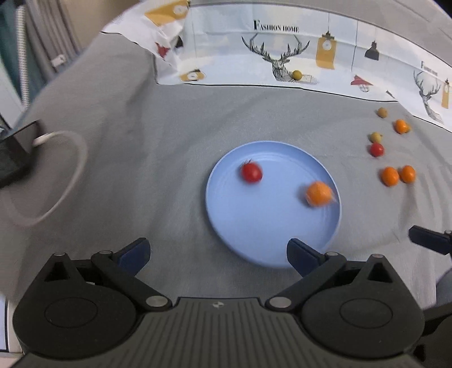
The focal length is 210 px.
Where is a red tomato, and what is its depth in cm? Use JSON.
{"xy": [251, 172], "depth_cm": 29.7}
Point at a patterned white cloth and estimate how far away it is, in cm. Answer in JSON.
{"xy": [282, 56], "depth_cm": 49.4}
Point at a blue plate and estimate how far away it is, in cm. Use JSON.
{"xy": [254, 232], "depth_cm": 27.3}
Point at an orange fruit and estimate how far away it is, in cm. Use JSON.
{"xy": [319, 193], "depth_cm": 27.3}
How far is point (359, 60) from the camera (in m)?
0.445
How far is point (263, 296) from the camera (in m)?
0.233
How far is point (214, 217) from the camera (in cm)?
27.0
